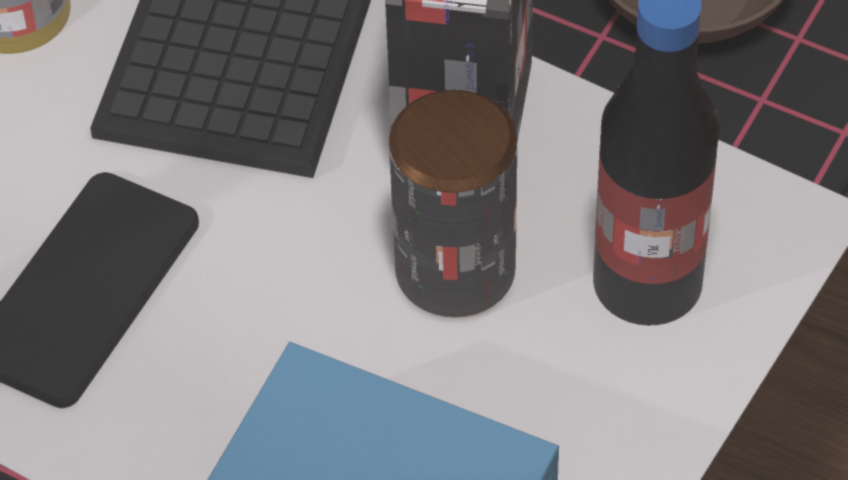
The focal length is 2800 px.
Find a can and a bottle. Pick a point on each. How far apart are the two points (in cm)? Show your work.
Can: at (454, 202), depth ≈ 142.5 cm
Bottle: at (656, 173), depth ≈ 139.8 cm
Offset in the image plane ≈ 10.2 cm
Depth offset = 142.5 − 139.8 = 2.7 cm
Distance = √(offset in the image plane² + depth offset²) = √(10.2² + 2.7²) = 10.6 cm
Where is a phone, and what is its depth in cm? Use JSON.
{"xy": [88, 286], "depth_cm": 152.1}
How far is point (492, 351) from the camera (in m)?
1.50
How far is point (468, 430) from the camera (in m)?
1.39
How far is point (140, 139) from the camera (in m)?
1.58
